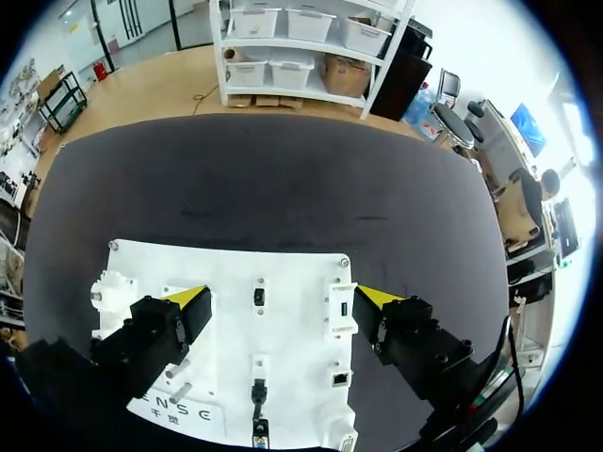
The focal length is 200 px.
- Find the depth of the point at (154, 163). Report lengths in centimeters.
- I'd say 23.5 cm.
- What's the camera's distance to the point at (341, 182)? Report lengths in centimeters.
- Approximately 25.5 cm.
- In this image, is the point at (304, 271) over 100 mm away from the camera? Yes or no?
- Yes.
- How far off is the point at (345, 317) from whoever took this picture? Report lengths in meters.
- Approximately 0.165 m.
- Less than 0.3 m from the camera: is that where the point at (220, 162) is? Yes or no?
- Yes.
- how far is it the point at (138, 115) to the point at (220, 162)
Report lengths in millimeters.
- About 1677 mm, straight-line.
